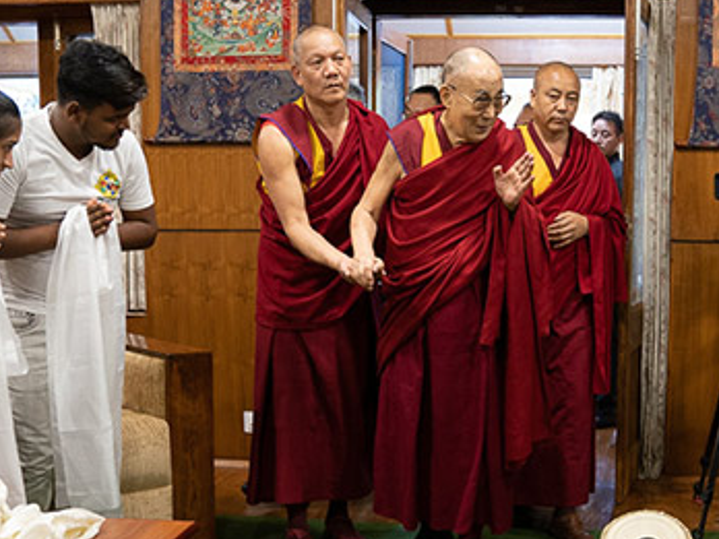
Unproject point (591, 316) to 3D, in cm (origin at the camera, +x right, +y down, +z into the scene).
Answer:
(77, 16, 340)

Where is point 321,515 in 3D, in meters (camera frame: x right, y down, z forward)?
(-0.14, 0.90, 3.86)

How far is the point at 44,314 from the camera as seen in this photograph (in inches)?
113

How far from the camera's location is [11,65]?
5.47 meters

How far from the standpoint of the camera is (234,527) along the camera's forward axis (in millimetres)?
3672

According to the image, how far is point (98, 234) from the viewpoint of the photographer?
2.84 metres

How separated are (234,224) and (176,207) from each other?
0.27 m

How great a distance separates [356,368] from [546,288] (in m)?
0.67

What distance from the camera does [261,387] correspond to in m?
3.30

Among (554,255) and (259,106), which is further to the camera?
(259,106)

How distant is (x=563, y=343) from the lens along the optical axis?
337 cm

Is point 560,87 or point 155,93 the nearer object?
point 560,87

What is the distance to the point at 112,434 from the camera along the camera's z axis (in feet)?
9.13

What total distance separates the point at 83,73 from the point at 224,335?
2.16 metres

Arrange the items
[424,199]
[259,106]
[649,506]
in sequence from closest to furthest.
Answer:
[424,199]
[649,506]
[259,106]

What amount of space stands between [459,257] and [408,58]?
8.73ft

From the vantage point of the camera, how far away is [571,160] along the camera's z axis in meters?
3.50

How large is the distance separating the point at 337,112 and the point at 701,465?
2.07 metres

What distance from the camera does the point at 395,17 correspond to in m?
4.72

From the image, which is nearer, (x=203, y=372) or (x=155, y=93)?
(x=203, y=372)

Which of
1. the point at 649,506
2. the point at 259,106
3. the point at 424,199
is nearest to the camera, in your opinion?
the point at 424,199

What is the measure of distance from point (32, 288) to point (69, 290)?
169 mm

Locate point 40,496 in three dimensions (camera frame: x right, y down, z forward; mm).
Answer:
(-819, 593, 2826)
